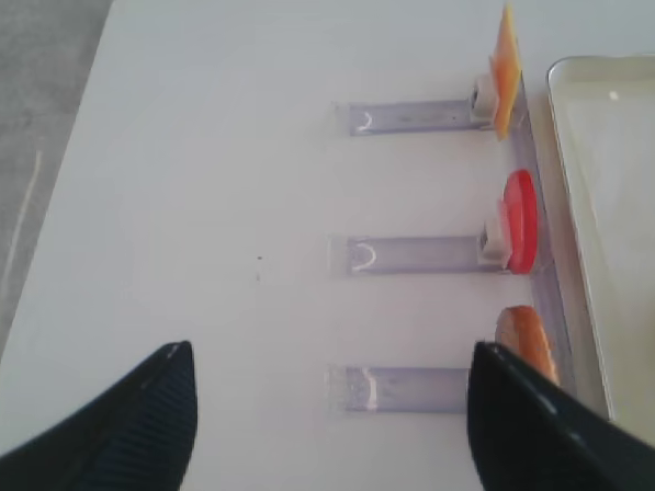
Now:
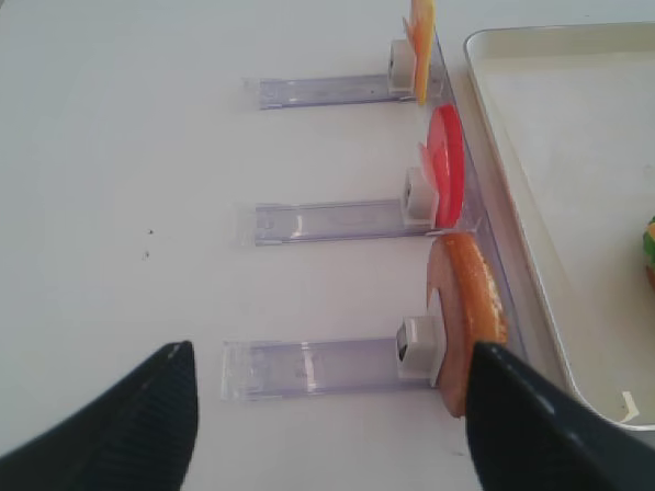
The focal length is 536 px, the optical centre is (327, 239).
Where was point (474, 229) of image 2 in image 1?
[541, 270]
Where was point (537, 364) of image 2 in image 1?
[586, 400]
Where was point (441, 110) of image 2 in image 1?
[519, 173]
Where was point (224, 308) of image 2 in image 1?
[324, 332]
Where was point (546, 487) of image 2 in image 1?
on the gripper
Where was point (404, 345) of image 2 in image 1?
hidden
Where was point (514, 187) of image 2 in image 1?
[582, 227]
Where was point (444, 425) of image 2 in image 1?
hidden
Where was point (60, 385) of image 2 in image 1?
[202, 390]
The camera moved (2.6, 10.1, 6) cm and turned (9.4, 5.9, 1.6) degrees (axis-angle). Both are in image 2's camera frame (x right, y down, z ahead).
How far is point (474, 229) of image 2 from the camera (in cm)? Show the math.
Match in image 1: (541, 270)
Lens distortion: small
Without the rotation = (541, 270) rotated by (-9.4, -5.9, -1.6) degrees = (485, 352)
Disparity in y = 352 - 229 = 123 px
Pixels from centre = 352 - 239 = 113 px
Depth = (focal length * move down - pixels from centre * move ahead) / disparity = (536 * 10.1 - 113 * 6) / 123 = (5413.6 - 678) / 123 = 4735.6 / 123 = 38.5 cm
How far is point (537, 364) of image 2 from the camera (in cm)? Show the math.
Match in image 1: (586, 400)
Lens distortion: small
Without the rotation = (586, 400) rotated by (-9.4, -5.9, -1.6) degrees = (540, 485)
Disparity in y = 485 - 364 = 121 px
Pixels from centre = 485 - 239 = 246 px
Depth = (focal length * move down - pixels from centre * move ahead) / disparity = (536 * 10.1 - 246 * 6) / 121 = (5413.6 - 1476) / 121 = 3937.6 / 121 = 32.5 cm
